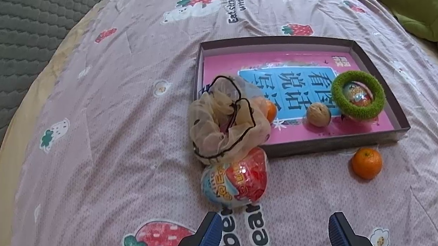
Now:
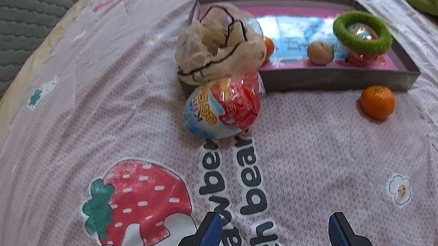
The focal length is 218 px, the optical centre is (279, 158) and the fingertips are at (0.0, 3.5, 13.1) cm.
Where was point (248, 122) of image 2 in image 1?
[257, 196]
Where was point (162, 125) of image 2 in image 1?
[181, 189]
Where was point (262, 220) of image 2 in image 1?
out of view
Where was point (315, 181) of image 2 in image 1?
[310, 239]
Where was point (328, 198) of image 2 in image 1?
out of view
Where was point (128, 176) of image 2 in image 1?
[158, 235]
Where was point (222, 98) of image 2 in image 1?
[236, 183]
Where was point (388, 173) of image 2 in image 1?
[370, 228]
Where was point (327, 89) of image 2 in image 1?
[323, 150]
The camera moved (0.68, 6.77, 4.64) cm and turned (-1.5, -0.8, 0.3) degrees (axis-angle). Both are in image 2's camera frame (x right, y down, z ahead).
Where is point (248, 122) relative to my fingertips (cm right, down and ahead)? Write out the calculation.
Same point in image 1: (257, 196)
Lens distortion: small
Without the rotation = (257, 196) rotated by (1.5, 0.8, -0.3) degrees = (260, 190)
Shift in y = 190 - 122 = 68 px
Pixels from centre = 190 - 158 = 32 px
Depth = (focal length * move down - pixels from centre * move ahead) / shift = (218 * 6.77 - 32 * 4.64) / 68 = (1475.86 - 148.48) / 68 = 1327.38 / 68 = 19.5 cm
Right of the camera = (x - centre x) * depth / focal length = (248 - 279) * 19.5 / 218 = -2.8 cm
Down from the camera = (y - centre y) * depth / focal length = (122 - 158) * 19.5 / 218 = -3.2 cm
From the fingertips = (right, down, depth) - fingertips = (-2.8, -3.2, 19.5) - (0.0, 3.5, 13.1) = (-2.8, -6.7, 6.4) cm
Would closing now pinch that exact spot? no
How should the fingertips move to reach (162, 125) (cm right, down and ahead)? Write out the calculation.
Same point in image 1: (181, 189)
Lens distortion: too large to triangulate
Estimated depth: about 20.3 cm
Right of the camera: about -12.3 cm
Down from the camera: about -3.5 cm
From the fingertips = (right, down, depth) - fingertips = (-12.3, -3.5, 20.3) - (0.0, 3.5, 13.1) = (-12.3, -7.0, 7.2) cm
Would closing now pinch that exact spot? no
